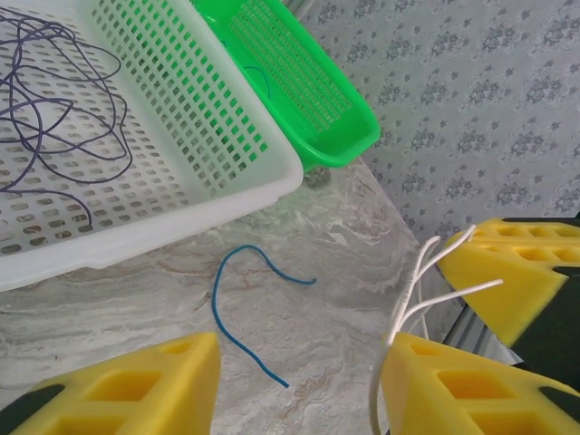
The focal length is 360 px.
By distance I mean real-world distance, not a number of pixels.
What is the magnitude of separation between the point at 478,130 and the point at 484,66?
10.7 cm

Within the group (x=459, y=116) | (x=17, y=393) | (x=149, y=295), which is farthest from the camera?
(x=459, y=116)

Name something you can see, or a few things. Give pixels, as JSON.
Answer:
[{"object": "white cable", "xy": [406, 313]}, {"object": "short blue cable", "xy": [215, 305]}]

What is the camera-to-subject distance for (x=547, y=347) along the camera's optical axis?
130 mm

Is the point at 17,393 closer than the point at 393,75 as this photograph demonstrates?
Yes

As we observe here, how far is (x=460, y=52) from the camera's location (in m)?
0.627

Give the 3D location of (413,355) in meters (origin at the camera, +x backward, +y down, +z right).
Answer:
(-0.075, 0.029, 0.025)

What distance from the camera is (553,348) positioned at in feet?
0.425

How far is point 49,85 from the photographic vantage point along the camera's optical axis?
0.309 meters

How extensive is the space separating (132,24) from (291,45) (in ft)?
0.903

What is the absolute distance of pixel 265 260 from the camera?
0.375 meters

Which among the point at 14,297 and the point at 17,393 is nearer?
the point at 17,393

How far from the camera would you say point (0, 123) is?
0.263 m

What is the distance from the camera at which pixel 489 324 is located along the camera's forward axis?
136 millimetres

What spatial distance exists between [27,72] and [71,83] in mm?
32

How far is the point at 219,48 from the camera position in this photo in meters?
0.331

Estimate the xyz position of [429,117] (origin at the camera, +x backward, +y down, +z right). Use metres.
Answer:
(-0.677, -0.193, 0.258)

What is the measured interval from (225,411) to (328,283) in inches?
7.72
